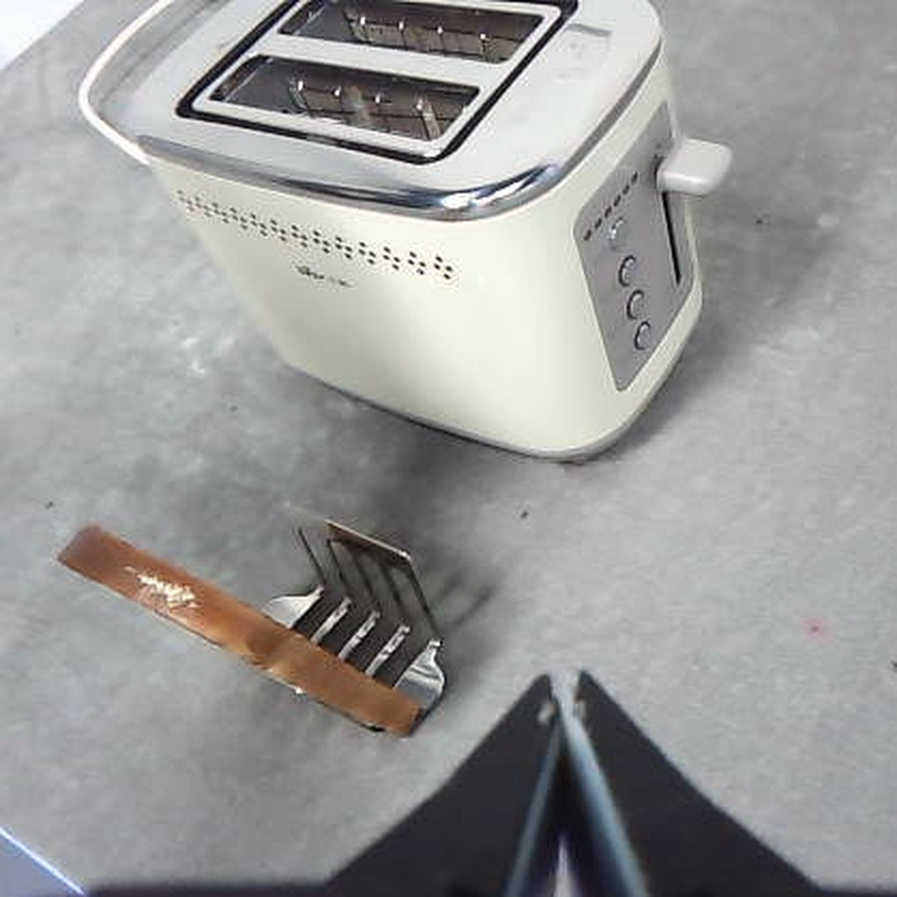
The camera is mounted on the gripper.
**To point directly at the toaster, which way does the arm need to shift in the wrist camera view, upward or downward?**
Up, toward the toaster.

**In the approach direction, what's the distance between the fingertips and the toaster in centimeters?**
That'd be 28.6 cm.

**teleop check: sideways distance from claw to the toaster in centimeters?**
4.8 cm to the left, more or less.

